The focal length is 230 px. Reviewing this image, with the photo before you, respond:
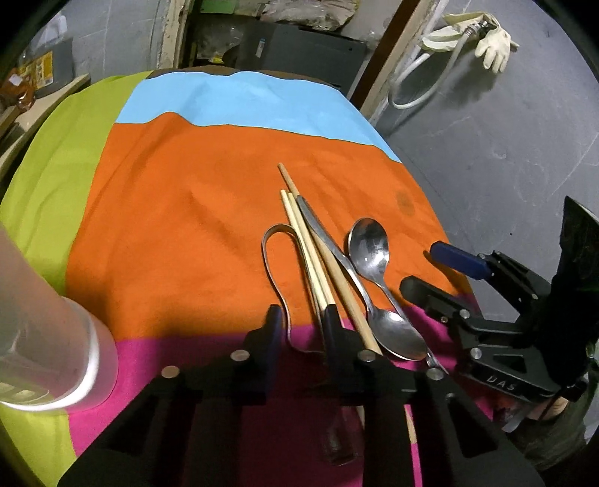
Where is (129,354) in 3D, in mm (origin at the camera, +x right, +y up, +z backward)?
(-87, -51, -84)

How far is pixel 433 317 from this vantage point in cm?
12.4

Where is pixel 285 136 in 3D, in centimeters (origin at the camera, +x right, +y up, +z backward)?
(-1.6, 12.0, -21.4)

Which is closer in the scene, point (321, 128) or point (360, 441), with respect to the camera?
point (360, 441)

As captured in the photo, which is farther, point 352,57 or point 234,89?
point 352,57

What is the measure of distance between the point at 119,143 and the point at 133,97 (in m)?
0.103

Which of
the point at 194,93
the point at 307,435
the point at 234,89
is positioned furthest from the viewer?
the point at 234,89

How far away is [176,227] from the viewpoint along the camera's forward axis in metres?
0.128

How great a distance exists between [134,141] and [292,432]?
237 millimetres

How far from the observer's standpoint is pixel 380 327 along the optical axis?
13.1cm

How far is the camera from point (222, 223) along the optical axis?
14.1 cm

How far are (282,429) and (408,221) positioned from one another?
0.206m

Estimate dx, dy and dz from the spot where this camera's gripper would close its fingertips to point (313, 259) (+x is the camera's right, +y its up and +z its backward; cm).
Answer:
(0.8, 3.1, -1.5)

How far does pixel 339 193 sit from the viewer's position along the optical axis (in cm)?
19.5

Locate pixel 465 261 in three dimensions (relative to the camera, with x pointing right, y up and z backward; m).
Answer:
(0.136, -0.007, -0.155)

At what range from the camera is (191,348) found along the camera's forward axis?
0.099 m

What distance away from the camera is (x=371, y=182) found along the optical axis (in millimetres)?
220

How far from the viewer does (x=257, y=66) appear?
0.762 metres

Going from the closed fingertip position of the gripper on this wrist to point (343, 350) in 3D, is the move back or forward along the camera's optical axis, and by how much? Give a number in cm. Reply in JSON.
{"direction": "back", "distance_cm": 4.6}

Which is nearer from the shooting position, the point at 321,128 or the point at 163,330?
the point at 163,330

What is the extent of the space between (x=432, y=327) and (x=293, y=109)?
0.911 feet

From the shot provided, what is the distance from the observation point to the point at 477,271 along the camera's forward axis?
0.486 ft

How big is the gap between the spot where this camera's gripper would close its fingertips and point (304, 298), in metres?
0.009

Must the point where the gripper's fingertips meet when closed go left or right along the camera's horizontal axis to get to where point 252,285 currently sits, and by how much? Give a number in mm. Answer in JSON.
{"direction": "left", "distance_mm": 28}

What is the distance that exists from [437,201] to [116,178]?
0.834 m

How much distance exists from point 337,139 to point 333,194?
9.6 cm

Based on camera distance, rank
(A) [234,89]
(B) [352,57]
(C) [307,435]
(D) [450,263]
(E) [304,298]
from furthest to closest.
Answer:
(B) [352,57] → (A) [234,89] → (D) [450,263] → (E) [304,298] → (C) [307,435]
